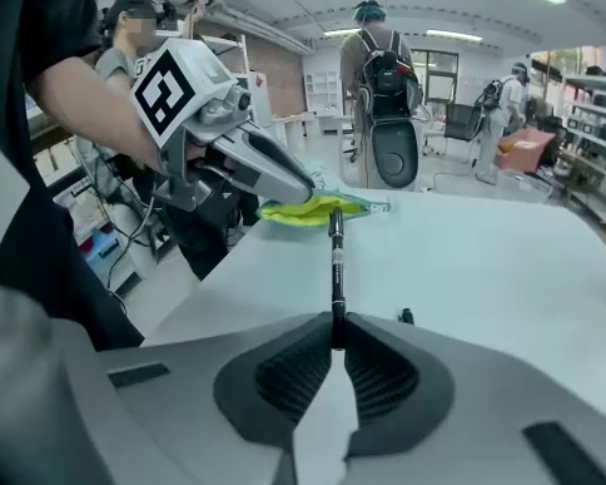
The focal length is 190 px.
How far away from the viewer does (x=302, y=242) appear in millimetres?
275

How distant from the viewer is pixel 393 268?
20.9 cm

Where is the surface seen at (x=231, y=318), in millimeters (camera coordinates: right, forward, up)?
(-78, 198, -81)

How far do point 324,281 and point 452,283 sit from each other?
0.148 m

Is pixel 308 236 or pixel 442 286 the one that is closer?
pixel 442 286

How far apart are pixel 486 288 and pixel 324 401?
0.667 ft

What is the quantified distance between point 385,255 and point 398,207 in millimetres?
129

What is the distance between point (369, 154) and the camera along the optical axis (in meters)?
1.091

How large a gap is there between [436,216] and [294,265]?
245 millimetres

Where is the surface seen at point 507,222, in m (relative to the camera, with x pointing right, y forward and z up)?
(0.352, 0.214, 0.027)

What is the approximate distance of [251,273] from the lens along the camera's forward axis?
246 millimetres

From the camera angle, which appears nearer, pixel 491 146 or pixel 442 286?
pixel 442 286

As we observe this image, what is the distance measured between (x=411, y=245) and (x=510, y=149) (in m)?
2.848

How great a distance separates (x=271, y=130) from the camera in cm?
293.0

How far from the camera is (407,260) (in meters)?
0.214

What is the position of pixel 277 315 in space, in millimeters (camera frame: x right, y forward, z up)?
(-27, 193, -74)

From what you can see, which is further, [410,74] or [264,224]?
[410,74]

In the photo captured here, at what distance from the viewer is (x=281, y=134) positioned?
3.360 metres

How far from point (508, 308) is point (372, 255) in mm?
175

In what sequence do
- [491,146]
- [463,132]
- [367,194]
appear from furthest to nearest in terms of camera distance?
1. [463,132]
2. [491,146]
3. [367,194]

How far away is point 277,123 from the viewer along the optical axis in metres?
3.178

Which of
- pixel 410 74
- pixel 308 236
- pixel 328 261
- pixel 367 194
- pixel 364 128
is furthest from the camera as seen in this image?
pixel 364 128

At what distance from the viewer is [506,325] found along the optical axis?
11.7 centimetres
